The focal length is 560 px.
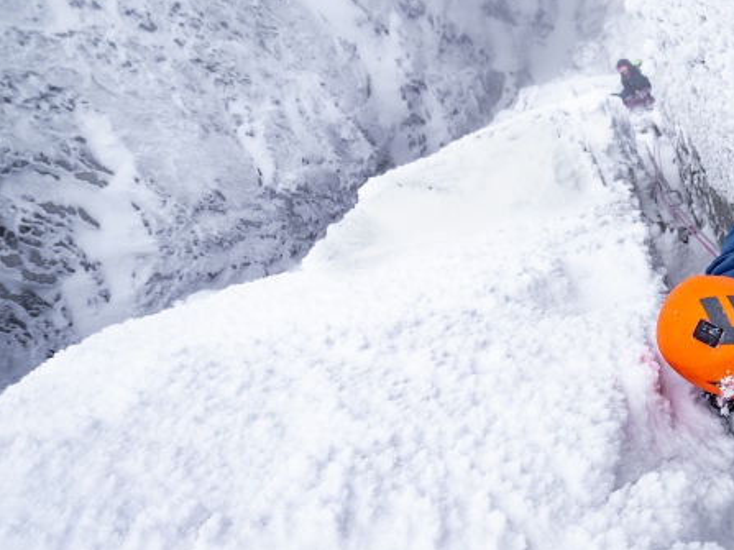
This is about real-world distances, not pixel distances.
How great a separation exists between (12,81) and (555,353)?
592 cm

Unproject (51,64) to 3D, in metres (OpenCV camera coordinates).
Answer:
(-2.64, -1.97, 6.06)

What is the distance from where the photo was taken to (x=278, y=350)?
84.9 inches

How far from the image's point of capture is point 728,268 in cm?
181

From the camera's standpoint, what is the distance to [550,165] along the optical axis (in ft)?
9.50

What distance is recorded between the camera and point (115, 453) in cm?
177

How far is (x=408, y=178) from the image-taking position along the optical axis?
3268 millimetres

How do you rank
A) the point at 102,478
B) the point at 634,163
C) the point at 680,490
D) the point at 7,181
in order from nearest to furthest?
the point at 680,490 < the point at 102,478 < the point at 634,163 < the point at 7,181

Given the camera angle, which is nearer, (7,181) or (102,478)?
(102,478)

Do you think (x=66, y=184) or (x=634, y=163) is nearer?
(x=634, y=163)

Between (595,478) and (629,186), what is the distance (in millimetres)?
2091

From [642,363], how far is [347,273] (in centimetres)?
168

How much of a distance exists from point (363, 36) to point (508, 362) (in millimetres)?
6178

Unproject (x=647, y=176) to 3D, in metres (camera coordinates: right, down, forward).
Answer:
(1.71, -0.60, 3.01)

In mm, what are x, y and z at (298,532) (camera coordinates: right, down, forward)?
(-100, 512, 1278)

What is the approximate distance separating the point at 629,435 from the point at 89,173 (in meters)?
5.83

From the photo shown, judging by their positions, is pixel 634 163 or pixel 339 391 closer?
pixel 339 391

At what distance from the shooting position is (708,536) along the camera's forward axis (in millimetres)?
1102

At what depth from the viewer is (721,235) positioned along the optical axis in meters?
2.72

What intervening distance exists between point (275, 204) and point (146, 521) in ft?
17.0

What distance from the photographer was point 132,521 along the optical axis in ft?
4.85

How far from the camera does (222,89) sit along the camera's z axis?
6.35 m

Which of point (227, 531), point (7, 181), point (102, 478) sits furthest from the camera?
point (7, 181)
